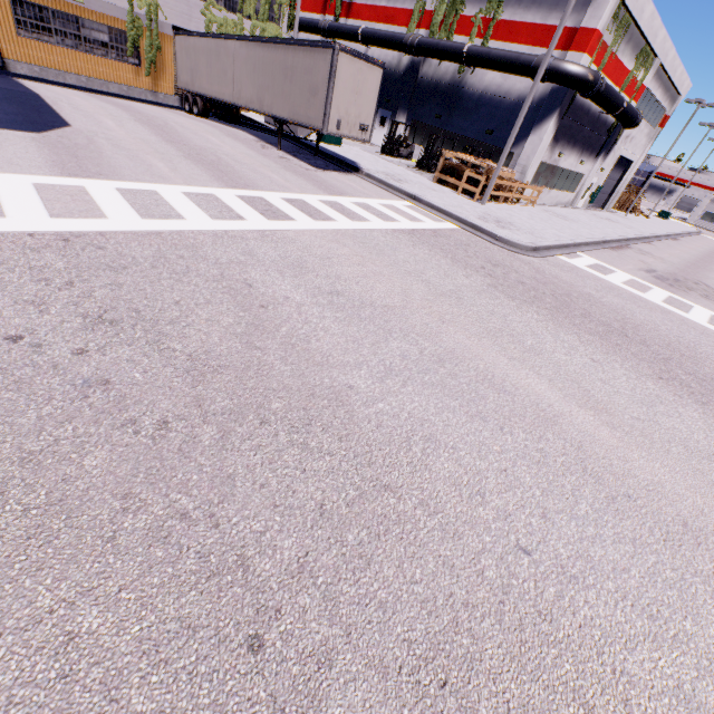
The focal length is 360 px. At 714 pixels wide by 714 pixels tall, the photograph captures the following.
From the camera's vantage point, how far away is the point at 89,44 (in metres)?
19.3

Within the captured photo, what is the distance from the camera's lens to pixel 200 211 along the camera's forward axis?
8.12m

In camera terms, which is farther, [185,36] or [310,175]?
[185,36]

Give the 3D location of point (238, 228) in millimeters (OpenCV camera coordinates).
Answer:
(-2631, -2854, 7906)

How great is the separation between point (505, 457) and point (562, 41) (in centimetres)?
2570

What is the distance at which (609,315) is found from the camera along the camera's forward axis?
384 inches

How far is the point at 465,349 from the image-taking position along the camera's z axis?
6145mm

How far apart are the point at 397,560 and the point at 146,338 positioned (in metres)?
3.73

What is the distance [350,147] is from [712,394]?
73.8ft

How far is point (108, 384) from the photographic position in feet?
12.0

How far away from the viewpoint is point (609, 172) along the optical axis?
31.7 meters

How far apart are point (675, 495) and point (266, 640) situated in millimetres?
5108

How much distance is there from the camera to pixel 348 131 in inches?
587

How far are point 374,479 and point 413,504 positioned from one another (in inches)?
17.3

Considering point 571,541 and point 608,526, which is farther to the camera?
point 608,526

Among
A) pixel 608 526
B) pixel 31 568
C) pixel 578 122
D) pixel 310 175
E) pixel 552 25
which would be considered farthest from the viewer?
pixel 578 122

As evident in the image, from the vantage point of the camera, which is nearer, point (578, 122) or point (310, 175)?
point (310, 175)

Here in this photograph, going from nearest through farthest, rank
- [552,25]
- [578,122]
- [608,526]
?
[608,526], [552,25], [578,122]

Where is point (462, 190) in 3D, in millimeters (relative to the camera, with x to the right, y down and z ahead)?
(5837, -9234, 19766)

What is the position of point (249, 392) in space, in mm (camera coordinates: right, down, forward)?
(-1225, 400, 4062)

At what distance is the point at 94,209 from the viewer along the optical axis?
6812mm

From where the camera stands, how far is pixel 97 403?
344 cm

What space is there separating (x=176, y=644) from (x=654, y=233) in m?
38.7
